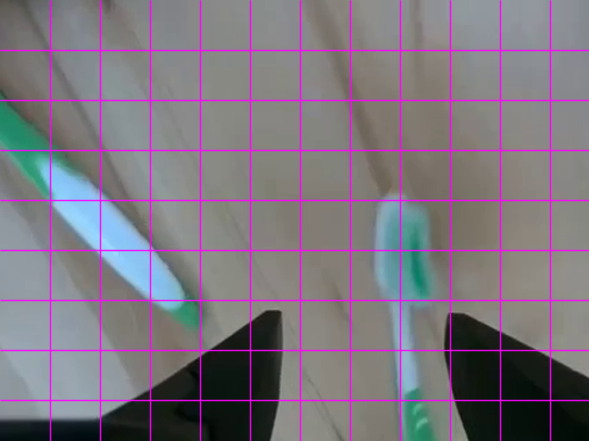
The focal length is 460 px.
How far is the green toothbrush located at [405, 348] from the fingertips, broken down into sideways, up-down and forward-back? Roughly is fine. right 2 cm, down 3 cm, forward 4 cm
